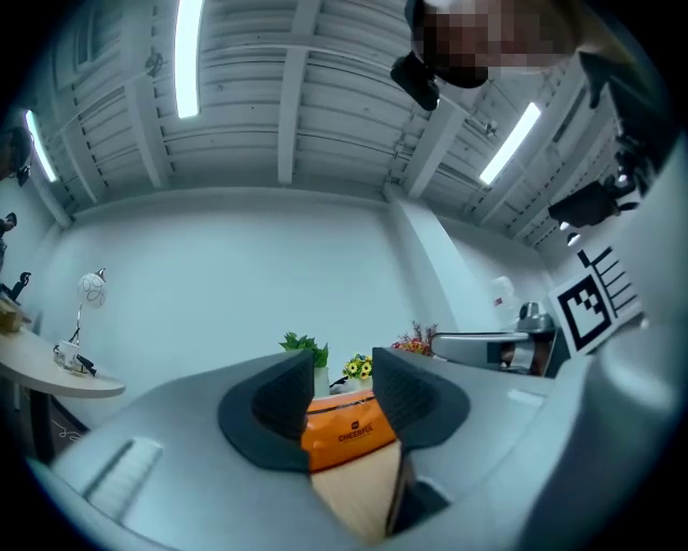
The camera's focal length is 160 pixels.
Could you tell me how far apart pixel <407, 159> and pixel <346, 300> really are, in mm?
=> Approximately 2045 mm.
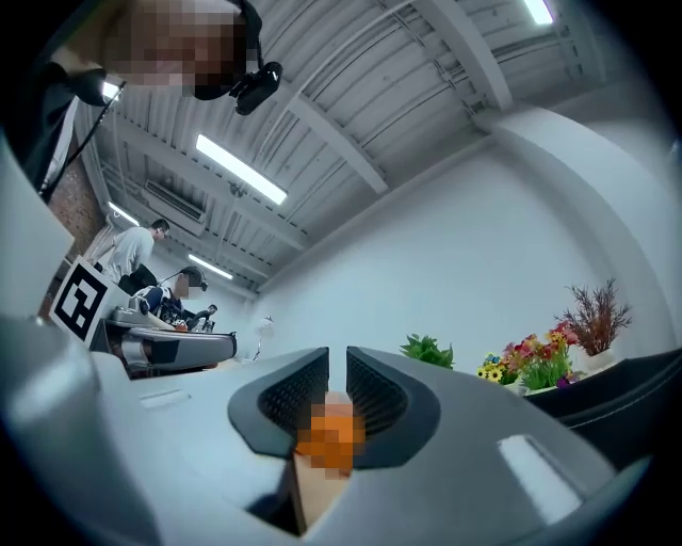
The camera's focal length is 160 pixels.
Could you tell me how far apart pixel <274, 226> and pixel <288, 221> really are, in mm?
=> Approximately 272 mm.
